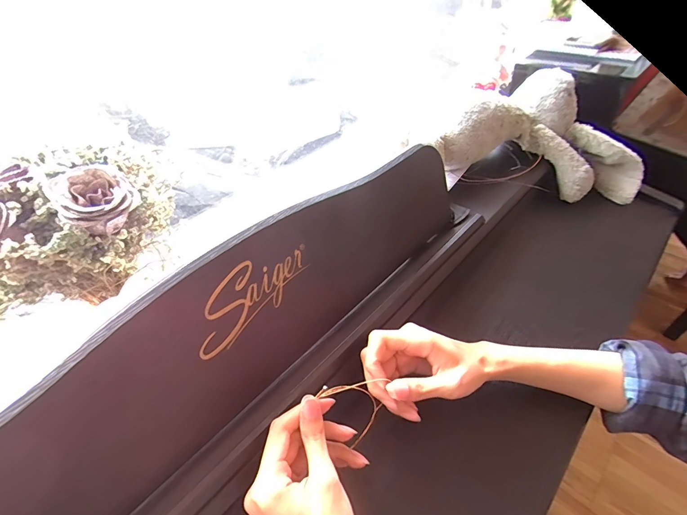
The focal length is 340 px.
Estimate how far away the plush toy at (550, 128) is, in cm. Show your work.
Opposite edges: (438, 134), (643, 178)
Actual span ≈ 35.3 cm
Apparent span = sqrt((643 - 438)^2 + (178 - 134)^2) = 210 px
Depth = focal length * actual span / apparent span = 340 * 35.3 / 210 = 57.2 cm
